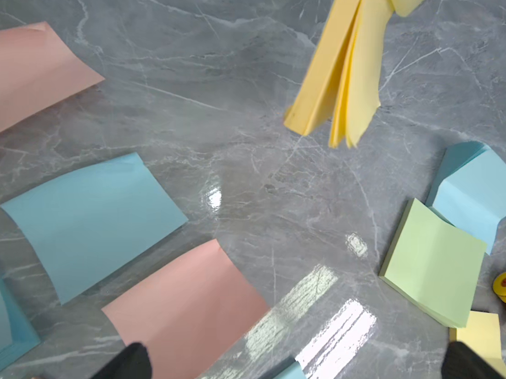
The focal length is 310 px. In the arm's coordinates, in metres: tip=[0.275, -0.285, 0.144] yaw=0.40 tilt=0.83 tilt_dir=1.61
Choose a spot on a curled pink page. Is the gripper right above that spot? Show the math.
Curled pink page: pixel (187, 315)
Spot straight below the gripper: (237, 323)
Offset right in the picture ≈ -0.028 m
Offset up in the picture ≈ 0.004 m
Picture right, in the arm's axes = (cos(yaw), sin(yaw)) = (cos(0.40), sin(0.40)) = (0.921, 0.389)
Picture up, in the arm's axes = (-sin(yaw), cos(yaw)) = (-0.389, 0.921)
Move = offset right × picture right + offset up × picture up = -0.028 × (0.921, 0.389) + 0.004 × (-0.389, 0.921) = (-0.027, -0.007) m
Target = tip + move = (0.275, -0.285) + (-0.027, -0.007) = (0.248, -0.292) m
Length of the move = √((-0.027)² + (-0.007)²) = 0.028 m
Lined up (within 0.02 m)? 0.028 ≥ 0.02, so no
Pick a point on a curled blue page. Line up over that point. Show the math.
Curled blue page: pixel (95, 220)
Spot straight below the gripper: (237, 323)
Offset right in the picture ≈ -0.087 m
Offset up in the picture ≈ 0.056 m
Picture right, in the arm's axes = (cos(yaw), sin(yaw)) = (cos(0.40), sin(0.40)) = (0.921, 0.389)
Picture up, in the arm's axes = (-sin(yaw), cos(yaw)) = (-0.389, 0.921)
Move = offset right × picture right + offset up × picture up = -0.087 × (0.921, 0.389) + 0.056 × (-0.389, 0.921) = (-0.102, 0.018) m
Target = tip + move = (0.275, -0.285) + (-0.102, 0.018) = (0.173, -0.267) m
Length of the move = √((-0.102)² + 0.018²) = 0.104 m
Lined up before moving (within 0.02 m)? 0.104 ≥ 0.02, so no
